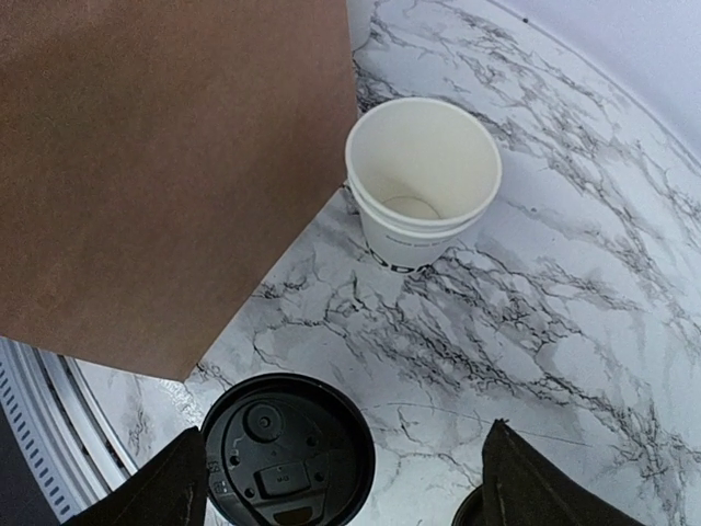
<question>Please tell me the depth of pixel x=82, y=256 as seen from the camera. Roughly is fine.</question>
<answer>138 mm.</answer>
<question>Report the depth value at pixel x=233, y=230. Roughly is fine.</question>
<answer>235 mm.</answer>
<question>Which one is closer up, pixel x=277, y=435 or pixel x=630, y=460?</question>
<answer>Pixel x=277, y=435.</answer>
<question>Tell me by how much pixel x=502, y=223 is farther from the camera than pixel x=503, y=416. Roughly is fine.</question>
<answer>59 mm.</answer>
